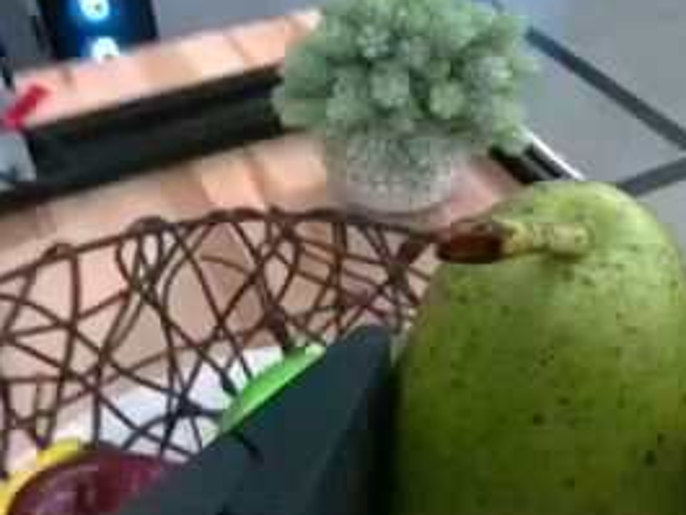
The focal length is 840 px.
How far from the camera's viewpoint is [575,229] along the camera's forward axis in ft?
0.285

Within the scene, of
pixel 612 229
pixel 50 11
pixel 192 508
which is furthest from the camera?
pixel 50 11

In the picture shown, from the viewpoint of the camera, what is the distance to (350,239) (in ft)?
1.705

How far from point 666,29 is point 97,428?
238.5 centimetres

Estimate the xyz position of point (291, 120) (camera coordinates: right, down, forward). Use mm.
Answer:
(-28, -79, 496)

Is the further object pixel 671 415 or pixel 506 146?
pixel 506 146

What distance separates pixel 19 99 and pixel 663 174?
1589 millimetres

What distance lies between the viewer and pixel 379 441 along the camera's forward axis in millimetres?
92

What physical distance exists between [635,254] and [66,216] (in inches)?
20.62

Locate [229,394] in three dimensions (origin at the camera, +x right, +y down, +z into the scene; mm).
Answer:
(-54, 67, 434)

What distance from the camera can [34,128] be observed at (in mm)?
601

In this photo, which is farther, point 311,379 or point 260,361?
point 260,361

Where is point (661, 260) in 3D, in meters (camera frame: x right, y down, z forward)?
(0.035, 0.000, 0.089)

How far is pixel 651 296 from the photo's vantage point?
0.085 metres

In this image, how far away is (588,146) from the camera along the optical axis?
1.985m

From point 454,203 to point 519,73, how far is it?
97mm

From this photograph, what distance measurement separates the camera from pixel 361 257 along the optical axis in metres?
0.484

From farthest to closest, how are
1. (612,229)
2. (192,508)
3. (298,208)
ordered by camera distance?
(298,208), (612,229), (192,508)

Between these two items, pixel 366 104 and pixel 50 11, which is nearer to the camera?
pixel 366 104

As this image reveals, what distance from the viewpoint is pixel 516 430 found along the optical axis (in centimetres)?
8.3

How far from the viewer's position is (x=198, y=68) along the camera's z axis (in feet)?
2.311

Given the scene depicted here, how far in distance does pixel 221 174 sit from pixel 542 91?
1.761m
